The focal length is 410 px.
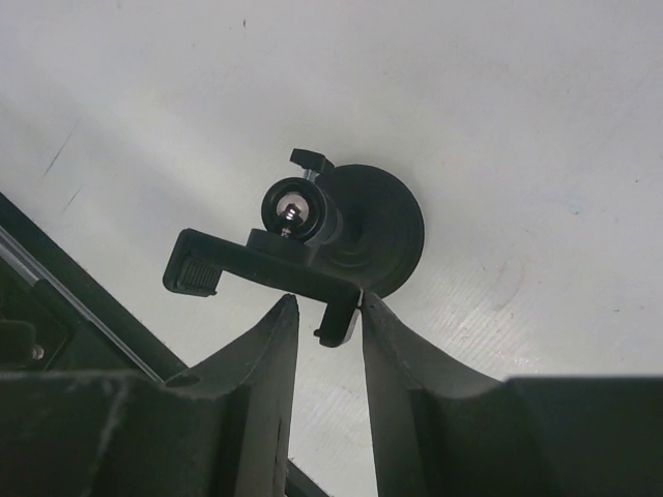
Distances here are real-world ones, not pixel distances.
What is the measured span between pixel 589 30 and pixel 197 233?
328mm

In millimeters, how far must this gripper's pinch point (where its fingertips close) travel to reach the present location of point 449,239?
195

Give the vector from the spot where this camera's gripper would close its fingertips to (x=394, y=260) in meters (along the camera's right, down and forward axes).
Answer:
(0.050, -0.013, 0.169)

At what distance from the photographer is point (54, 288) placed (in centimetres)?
38.5

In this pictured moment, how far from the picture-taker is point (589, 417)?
0.103 ft

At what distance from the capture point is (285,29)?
1.136 ft

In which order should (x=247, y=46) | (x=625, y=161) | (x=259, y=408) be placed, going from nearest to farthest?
1. (x=259, y=408)
2. (x=625, y=161)
3. (x=247, y=46)

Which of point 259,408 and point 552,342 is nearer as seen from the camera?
point 259,408

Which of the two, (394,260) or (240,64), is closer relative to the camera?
(394,260)

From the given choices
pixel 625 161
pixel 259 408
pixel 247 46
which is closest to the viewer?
pixel 259 408

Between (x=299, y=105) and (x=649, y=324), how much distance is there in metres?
0.318

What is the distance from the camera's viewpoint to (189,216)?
360mm

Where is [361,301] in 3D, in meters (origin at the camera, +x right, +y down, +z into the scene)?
(0.010, 0.017, 0.143)

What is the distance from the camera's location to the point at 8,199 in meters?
0.397

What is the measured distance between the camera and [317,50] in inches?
13.41

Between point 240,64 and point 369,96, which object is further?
point 240,64

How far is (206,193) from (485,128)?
0.783ft

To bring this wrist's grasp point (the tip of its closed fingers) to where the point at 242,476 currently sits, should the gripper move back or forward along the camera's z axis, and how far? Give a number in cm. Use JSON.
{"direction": "back", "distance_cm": 8.4}

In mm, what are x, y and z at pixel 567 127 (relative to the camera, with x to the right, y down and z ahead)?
(177, -96, 303)

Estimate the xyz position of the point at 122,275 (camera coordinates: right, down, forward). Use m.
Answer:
(-0.194, 0.020, 0.372)

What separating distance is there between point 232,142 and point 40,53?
22.5 centimetres

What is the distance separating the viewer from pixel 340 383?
0.333 meters

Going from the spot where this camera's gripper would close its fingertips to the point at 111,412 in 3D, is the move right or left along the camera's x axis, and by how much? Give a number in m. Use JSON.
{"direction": "left", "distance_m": 0.016}

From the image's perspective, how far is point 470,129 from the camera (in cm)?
31.6

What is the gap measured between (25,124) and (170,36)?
0.172m

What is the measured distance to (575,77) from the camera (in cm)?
30.3

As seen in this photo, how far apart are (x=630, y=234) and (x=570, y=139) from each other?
3.26 inches
